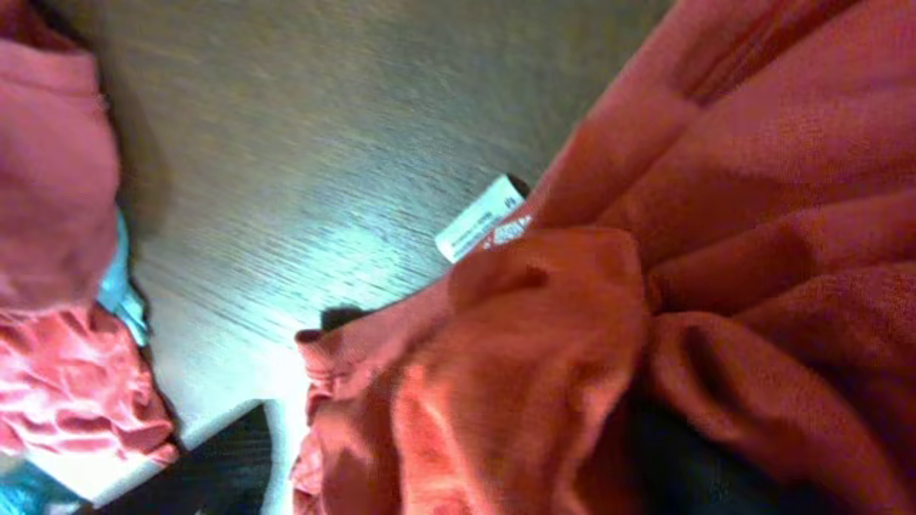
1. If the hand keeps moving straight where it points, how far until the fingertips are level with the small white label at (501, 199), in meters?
About 0.058 meters.
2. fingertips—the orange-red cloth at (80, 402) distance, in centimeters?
About 31.4 centimeters.
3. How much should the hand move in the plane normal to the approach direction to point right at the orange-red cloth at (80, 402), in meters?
Left by 0.239 meters and down by 0.138 meters.
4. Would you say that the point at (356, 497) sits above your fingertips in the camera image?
No.
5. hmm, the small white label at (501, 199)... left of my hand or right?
Right.
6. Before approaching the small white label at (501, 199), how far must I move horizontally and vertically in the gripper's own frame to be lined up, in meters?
Right by 0.013 meters and up by 0.028 meters.
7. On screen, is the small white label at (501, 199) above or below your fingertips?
Above.
